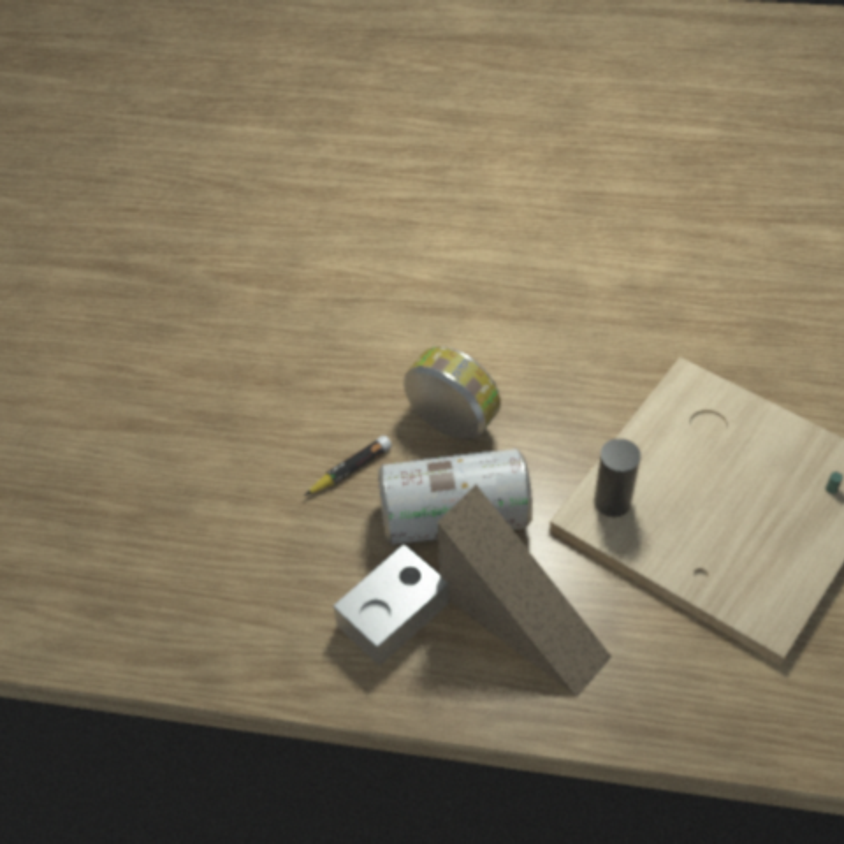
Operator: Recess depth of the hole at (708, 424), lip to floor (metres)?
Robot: About 0.004 m.
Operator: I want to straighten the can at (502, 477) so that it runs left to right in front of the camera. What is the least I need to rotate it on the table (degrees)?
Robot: About 7 degrees.
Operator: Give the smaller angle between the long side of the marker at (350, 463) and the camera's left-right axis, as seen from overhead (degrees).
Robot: About 38 degrees.
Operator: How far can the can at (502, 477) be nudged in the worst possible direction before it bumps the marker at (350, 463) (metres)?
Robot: About 0.037 m.
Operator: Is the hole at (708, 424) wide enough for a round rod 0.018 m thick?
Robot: Yes.
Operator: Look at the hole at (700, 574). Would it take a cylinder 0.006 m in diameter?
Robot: Yes.
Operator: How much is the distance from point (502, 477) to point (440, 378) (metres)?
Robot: About 0.104 m.
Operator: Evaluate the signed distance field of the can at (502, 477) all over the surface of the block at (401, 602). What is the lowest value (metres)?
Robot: About 0.008 m.
